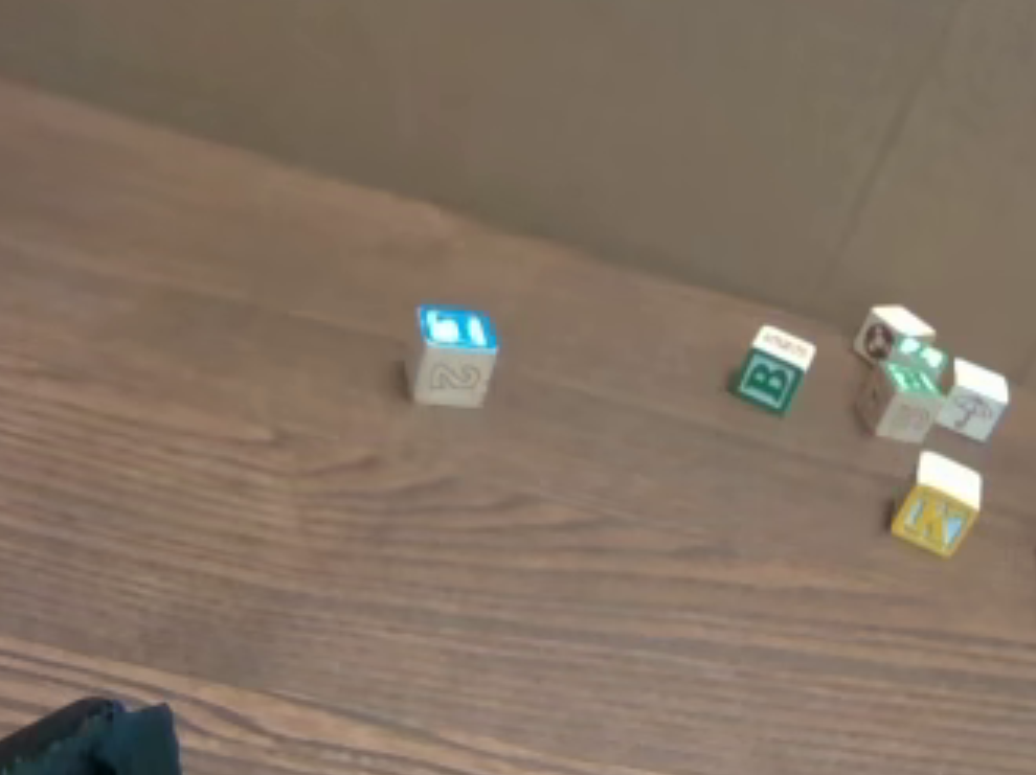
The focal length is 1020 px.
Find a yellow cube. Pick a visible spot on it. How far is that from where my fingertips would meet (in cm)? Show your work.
Where the fingertips would meet: at (634, 761), depth ≈ 9.5 cm
Yellow cube: at (943, 503), depth ≈ 44.6 cm
Ahead = object depth - fingertip depth = 44.6 - 9.5 = 35.1 cm
Right of the fingertips ≈ 13.2 cm
Down from the fingertips ≈ 1.1 cm
Total distance = √(ahead² + right² + down²) = √(35.1² + 13.2² + 1.1²) = 37.5 cm
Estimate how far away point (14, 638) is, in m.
0.274
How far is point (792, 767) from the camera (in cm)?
32.4
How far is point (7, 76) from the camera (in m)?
0.593
